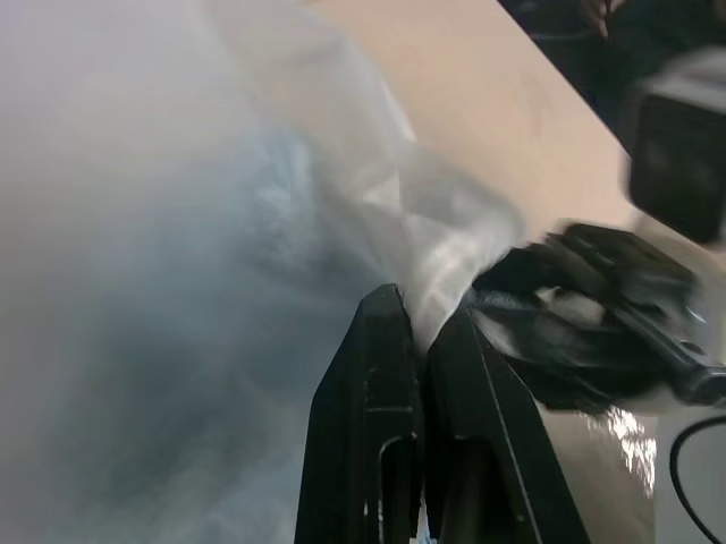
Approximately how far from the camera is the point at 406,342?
2.71 inches

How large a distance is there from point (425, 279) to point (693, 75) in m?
0.10

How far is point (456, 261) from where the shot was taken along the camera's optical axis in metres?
0.09

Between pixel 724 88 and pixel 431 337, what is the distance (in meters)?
0.11

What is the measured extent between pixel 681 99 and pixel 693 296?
0.181ft

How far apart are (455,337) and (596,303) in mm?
84

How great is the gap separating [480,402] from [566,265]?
92 millimetres

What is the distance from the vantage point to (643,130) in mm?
121

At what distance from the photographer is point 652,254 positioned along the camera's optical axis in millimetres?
136

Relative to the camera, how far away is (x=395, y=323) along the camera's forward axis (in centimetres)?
7.2

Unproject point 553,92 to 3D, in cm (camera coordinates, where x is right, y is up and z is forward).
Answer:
(20.5, 19.6, 47.8)

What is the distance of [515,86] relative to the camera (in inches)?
17.04

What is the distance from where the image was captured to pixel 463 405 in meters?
0.06

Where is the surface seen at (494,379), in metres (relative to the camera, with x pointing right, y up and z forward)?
(0.019, -0.015, 0.065)

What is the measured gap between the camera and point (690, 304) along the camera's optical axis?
0.418 ft

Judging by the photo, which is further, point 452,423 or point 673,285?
point 673,285

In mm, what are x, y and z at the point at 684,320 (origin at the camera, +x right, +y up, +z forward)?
(92, -13, 127)

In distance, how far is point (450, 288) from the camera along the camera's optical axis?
3.21 inches
